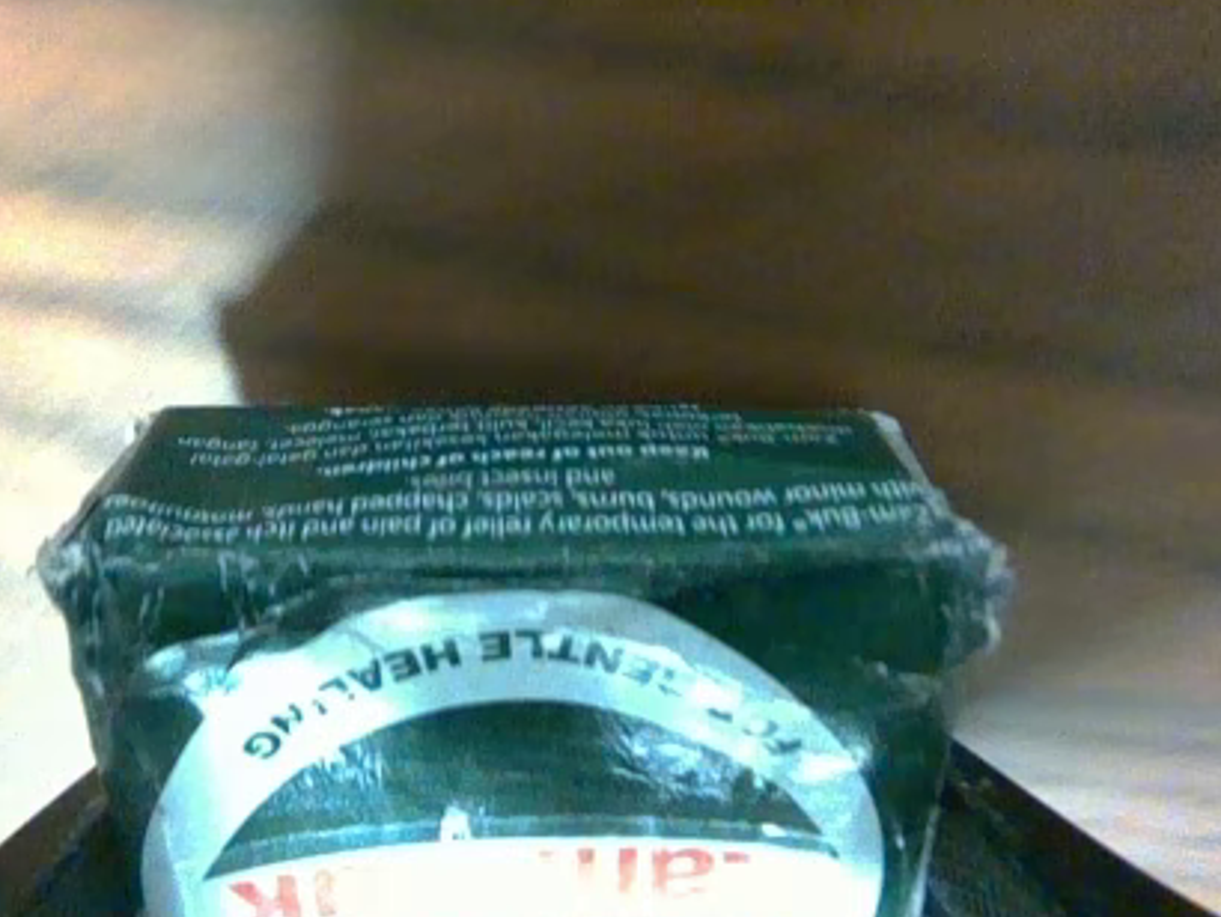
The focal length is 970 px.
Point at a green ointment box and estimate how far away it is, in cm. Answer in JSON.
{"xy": [522, 582], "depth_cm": 5.9}
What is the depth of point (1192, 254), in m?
0.074
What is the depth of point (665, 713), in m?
0.061
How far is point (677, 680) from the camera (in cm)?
6.0
